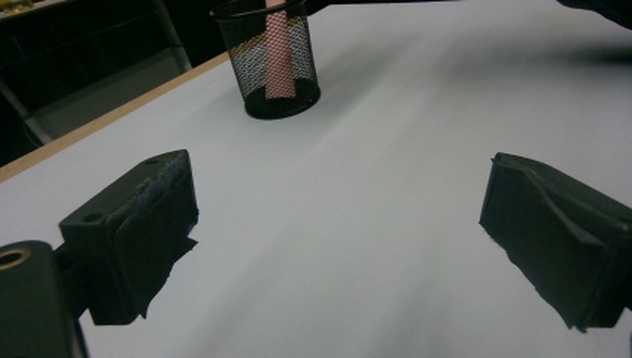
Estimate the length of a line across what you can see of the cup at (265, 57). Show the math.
Physical size ≈ 7.4 cm
Edge pixels: (232, 63), (310, 50)
Apparent size = √((310 − 232)² + (63 − 50)²) = 79 px
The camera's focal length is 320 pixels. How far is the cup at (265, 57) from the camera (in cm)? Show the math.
Distance = focal length × physical size ÷ apparent size = 320 × 7.4 ÷ 79 = 30.0 cm
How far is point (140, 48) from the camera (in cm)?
159.6
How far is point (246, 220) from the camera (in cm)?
22.2
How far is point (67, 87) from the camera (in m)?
1.42
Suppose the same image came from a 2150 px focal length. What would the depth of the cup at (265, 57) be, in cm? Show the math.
Distance = focal length × physical size ÷ apparent size = 2150 × 7.4 ÷ 79 = 201.4 cm
